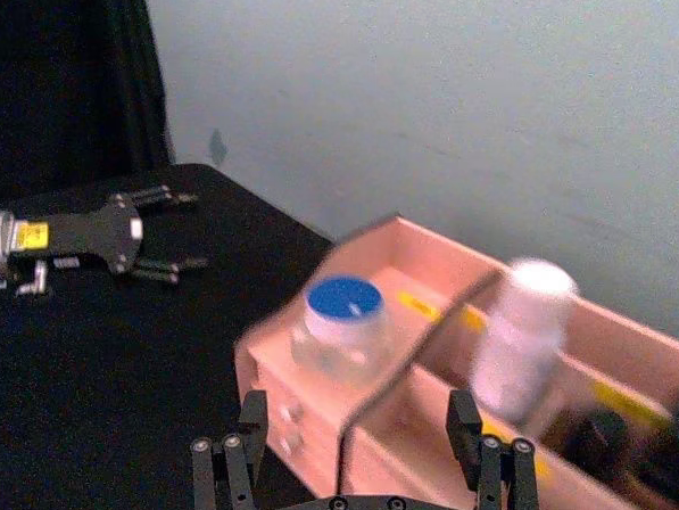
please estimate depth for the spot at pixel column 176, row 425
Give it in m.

That's 0.378 meters.

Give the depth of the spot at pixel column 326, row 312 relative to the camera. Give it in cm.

I'd estimate 28.6 centimeters.

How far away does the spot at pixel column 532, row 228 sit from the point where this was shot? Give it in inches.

Roughly 16.2 inches.

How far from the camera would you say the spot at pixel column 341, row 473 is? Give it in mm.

It's 292 millimeters away.

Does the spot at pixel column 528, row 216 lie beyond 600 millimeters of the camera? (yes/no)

no

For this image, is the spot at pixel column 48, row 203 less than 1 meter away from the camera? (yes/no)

yes

